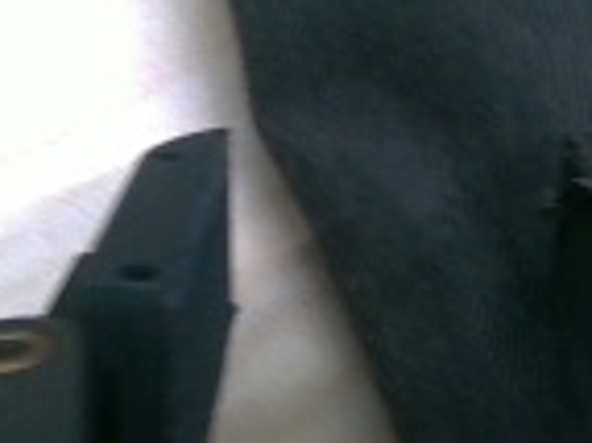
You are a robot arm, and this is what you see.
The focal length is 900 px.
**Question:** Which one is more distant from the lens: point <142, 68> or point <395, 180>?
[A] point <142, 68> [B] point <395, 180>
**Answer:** A

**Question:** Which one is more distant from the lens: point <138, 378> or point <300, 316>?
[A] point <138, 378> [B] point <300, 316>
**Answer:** B

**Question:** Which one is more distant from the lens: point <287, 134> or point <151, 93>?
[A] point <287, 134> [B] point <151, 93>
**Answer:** B

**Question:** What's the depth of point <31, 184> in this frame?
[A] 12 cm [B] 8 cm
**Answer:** A

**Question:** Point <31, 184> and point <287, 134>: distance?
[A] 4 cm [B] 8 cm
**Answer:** A

